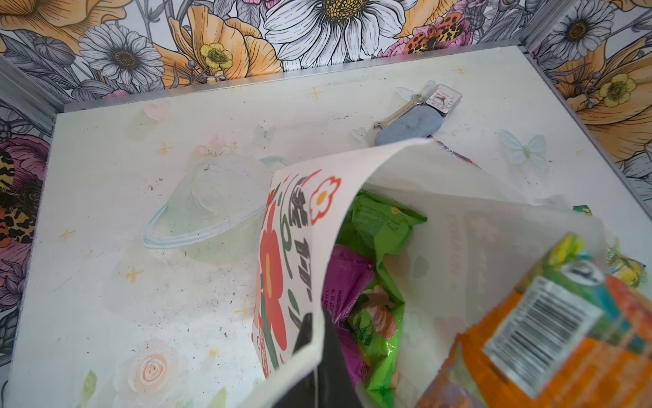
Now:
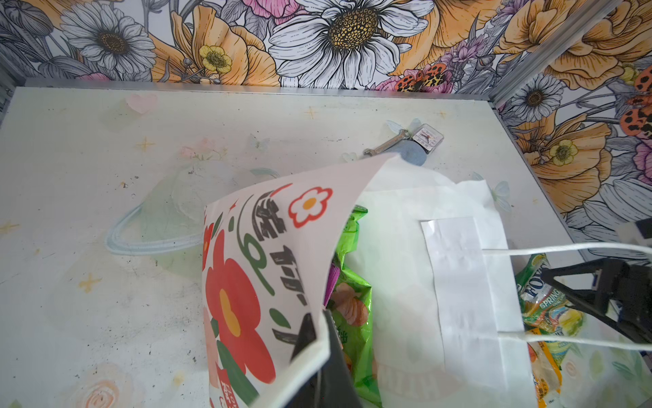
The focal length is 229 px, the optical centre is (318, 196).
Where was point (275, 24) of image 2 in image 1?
[267, 9]
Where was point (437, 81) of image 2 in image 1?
[453, 33]
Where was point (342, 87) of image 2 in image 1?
[347, 60]
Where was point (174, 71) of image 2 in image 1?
[181, 75]
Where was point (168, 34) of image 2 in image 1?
[170, 40]
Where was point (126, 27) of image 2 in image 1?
[132, 41]
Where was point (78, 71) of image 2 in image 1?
[103, 90]
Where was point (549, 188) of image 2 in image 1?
[601, 134]
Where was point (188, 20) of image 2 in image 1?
[185, 23]
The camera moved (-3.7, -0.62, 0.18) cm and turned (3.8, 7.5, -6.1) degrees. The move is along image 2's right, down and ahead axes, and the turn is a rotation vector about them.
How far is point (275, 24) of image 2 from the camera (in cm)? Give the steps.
Same point in image 1: (267, 9)
Lens distortion: small, but non-square pixels can throw off triangulation
Depth by eye ≈ 43.9 cm
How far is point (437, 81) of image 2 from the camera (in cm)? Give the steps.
Same point in image 1: (453, 33)
Lens distortion: small, but non-square pixels can throw off triangulation
Depth by eye ≈ 66.1 cm
